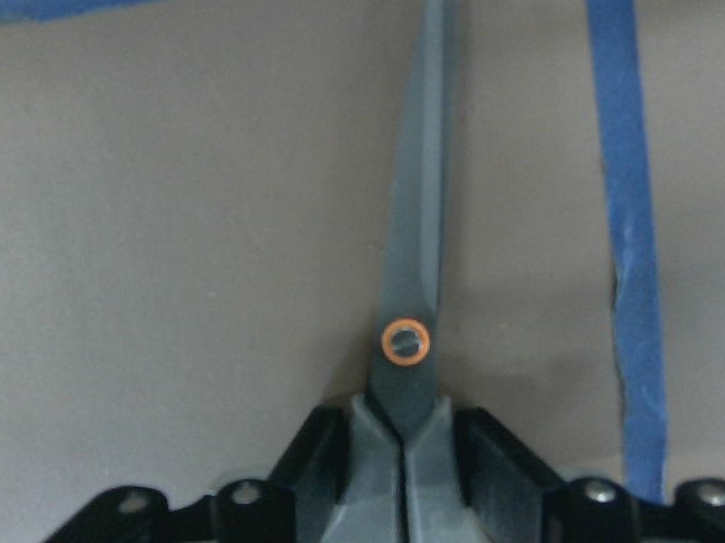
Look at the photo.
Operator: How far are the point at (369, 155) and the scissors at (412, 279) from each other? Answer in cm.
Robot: about 3.1 centimetres
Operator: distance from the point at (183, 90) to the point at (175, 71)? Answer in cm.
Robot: about 0.5 centimetres
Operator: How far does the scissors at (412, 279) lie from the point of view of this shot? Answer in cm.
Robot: about 14.1 centimetres
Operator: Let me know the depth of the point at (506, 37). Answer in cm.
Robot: about 13.5 centimetres
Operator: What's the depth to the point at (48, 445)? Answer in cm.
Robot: about 15.4 centimetres
